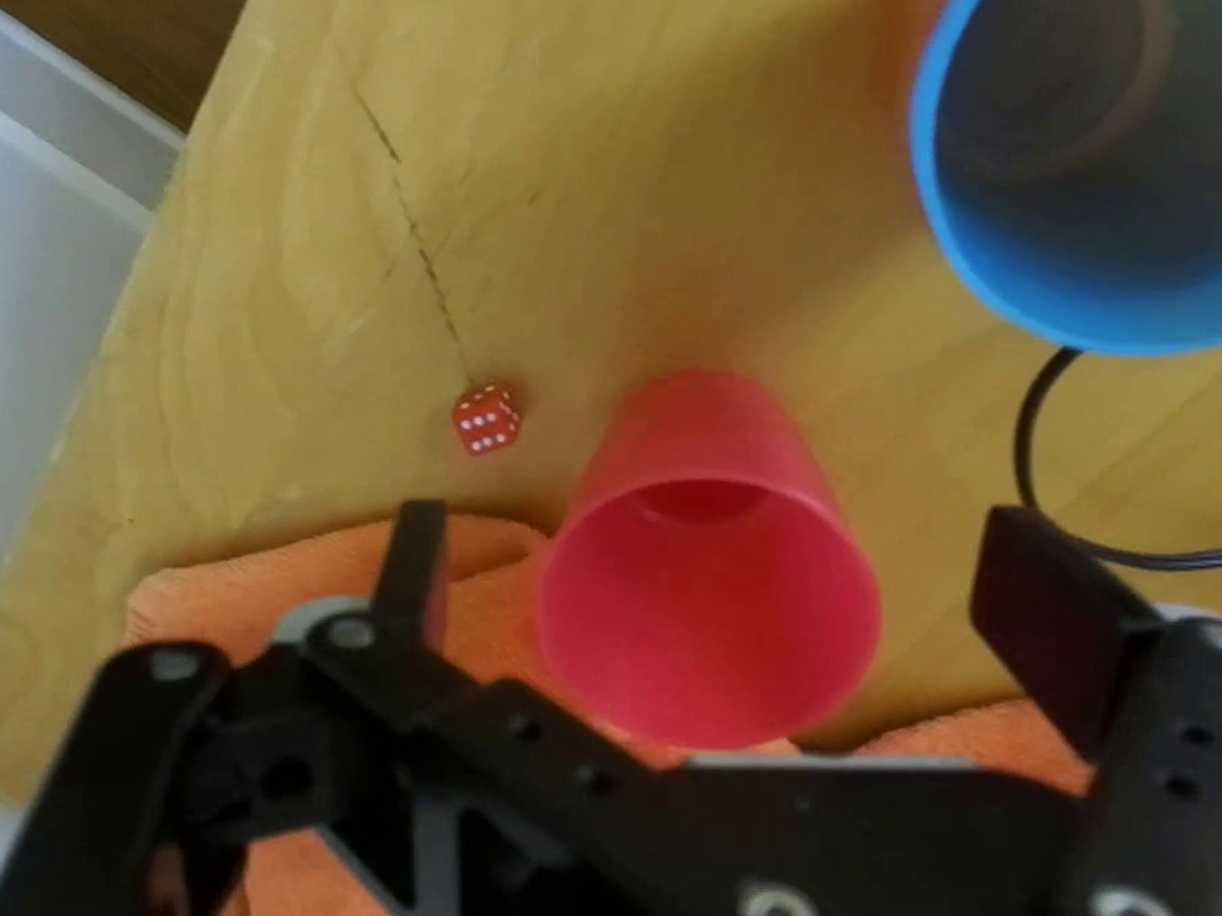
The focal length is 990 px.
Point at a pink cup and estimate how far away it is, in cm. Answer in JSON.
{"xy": [707, 588], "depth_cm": 27.6}
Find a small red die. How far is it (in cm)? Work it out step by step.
Location: (485, 414)
Opposite edges: (456, 428), (518, 409)
Size in pixels = √((518 - 456)² + (428 - 409)²) = 65 px
True size ≈ 1.9 cm
Depth = focal length · true size / size in pixels = 990 · 1.9 / 65 = 28.9 cm
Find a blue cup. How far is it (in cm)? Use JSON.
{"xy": [1142, 114], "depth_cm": 22.0}
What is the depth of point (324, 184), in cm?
27.7
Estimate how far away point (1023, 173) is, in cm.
22.9
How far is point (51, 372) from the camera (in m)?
0.725
